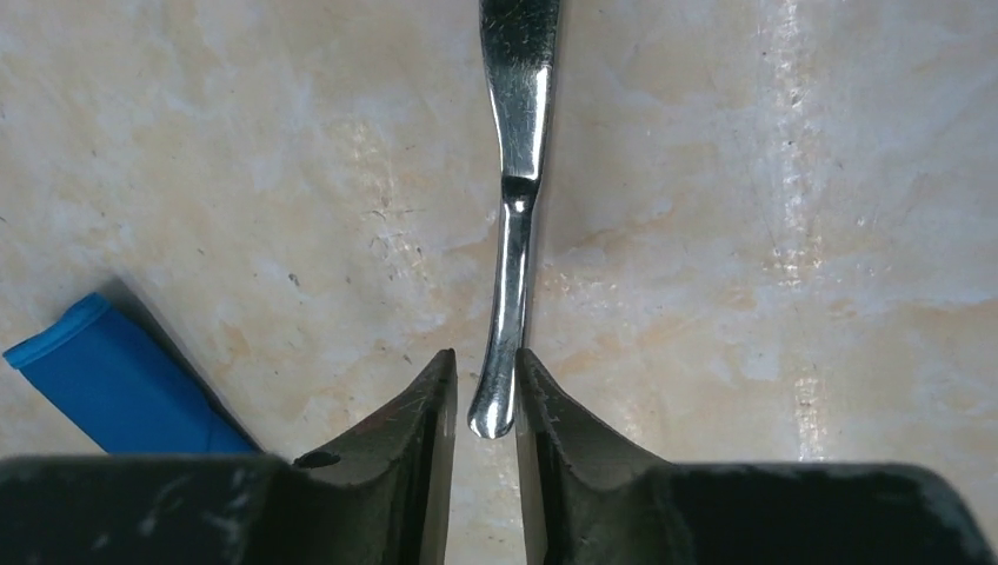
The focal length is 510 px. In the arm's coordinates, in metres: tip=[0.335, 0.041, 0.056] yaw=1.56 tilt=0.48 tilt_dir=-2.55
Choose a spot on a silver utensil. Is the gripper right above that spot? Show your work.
Silver utensil: at (518, 22)
Where the gripper would land: (513, 304)
Error right in the image ≈ -0.001 m
Error up in the image ≈ 0.087 m
Image right, in the arm's axes = (cos(yaw), sin(yaw)) = (cos(1.56), sin(1.56)) = (0.011, 1.000)
Image up, in the arm's axes = (-sin(yaw), cos(yaw)) = (-1.000, 0.011)
Move = error right · image right + error up · image up = -0.001 · (0.011, 1.000) + 0.087 · (-1.000, 0.011) = (-0.087, 0.000) m
Goal = tip + move = (0.335, 0.041) + (-0.087, 0.000) = (0.248, 0.041) m
Distance to move = √((-0.087)² + 0.000²) = 0.087 m
Lined up (within 0.02 m)? 0.087 ≥ 0.02, so no
